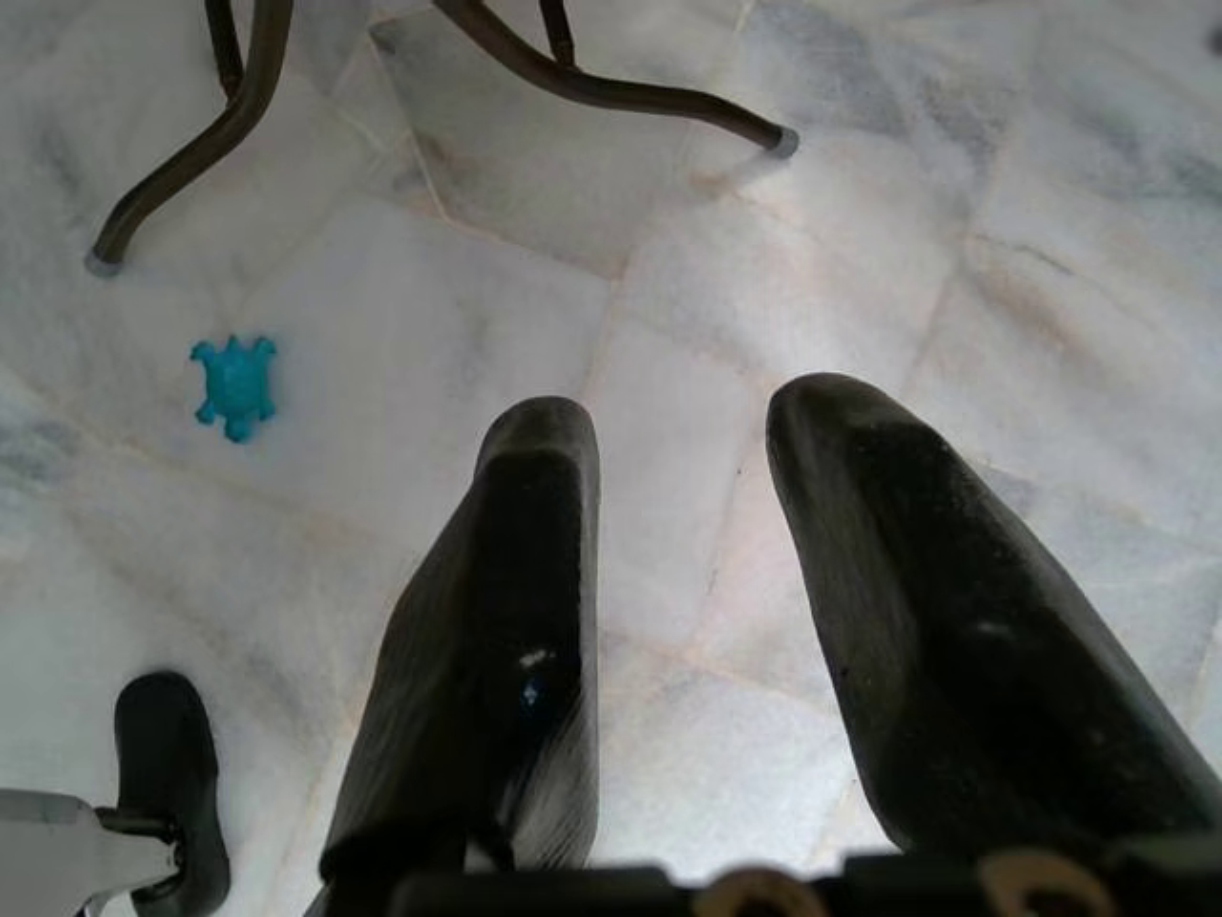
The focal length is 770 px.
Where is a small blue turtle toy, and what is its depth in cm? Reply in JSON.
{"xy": [233, 384], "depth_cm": 65.4}
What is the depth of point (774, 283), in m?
0.700
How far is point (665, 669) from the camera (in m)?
0.645
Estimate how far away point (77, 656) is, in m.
0.635
